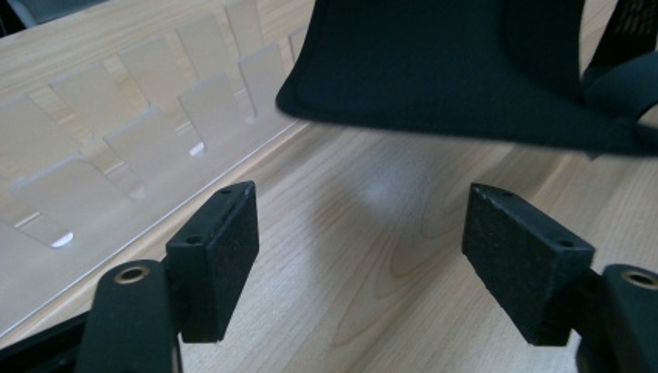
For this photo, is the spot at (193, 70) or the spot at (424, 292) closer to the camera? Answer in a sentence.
The spot at (424, 292) is closer.
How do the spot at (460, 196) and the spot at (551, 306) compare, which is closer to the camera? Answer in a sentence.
The spot at (551, 306) is the nearer one.
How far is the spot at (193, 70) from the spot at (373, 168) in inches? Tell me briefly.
About 5.6 inches.
